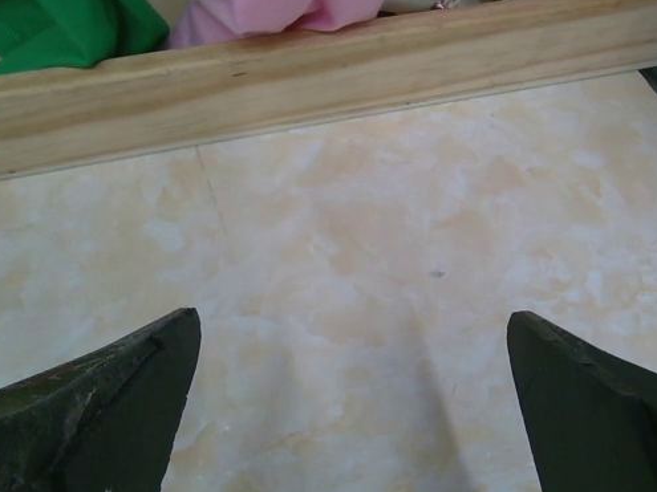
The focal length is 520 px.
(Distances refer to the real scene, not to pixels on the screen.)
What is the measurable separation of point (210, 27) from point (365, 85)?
0.277 ft

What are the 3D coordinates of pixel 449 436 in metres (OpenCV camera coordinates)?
(0.047, 0.075, 0.199)

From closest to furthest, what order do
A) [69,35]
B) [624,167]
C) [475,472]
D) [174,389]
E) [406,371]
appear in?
[174,389]
[475,472]
[406,371]
[69,35]
[624,167]

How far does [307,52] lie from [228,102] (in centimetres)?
4.9

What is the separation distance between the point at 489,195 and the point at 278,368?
0.450ft

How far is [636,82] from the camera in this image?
1.007 ft

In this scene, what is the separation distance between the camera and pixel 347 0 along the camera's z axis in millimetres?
238

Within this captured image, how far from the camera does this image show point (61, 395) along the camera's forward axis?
92 mm

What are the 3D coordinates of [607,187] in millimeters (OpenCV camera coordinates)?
(147, -31, 264)

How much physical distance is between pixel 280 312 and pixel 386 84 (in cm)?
13.9

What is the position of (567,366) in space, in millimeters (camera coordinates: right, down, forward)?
(47, 24, 99)

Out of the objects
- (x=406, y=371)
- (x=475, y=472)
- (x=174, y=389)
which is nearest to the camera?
(x=174, y=389)

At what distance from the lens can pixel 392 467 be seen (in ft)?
0.638

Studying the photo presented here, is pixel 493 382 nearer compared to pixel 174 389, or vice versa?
pixel 174 389

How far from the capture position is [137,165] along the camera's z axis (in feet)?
0.947

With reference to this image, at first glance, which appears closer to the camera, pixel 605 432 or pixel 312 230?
pixel 605 432

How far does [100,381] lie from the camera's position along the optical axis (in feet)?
0.336

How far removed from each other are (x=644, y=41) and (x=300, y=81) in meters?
0.205

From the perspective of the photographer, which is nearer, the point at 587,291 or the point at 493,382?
the point at 493,382

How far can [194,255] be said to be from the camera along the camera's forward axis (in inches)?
9.98

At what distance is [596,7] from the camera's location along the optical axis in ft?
0.889

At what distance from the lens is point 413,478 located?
0.192m

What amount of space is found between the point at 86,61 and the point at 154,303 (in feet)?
0.382
